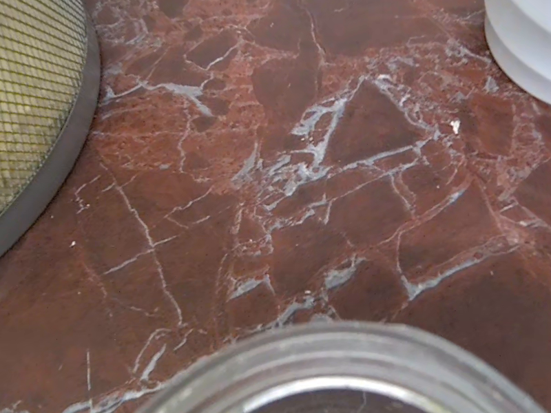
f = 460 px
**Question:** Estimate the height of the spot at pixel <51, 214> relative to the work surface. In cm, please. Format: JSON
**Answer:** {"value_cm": 0.0}

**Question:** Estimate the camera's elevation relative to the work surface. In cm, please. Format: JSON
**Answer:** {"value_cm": 17.3}

